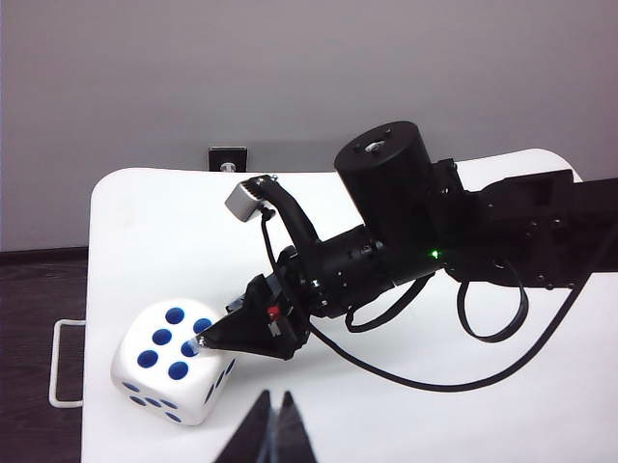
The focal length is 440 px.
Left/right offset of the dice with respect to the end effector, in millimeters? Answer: Left by 100 mm.
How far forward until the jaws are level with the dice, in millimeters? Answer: 172 mm.
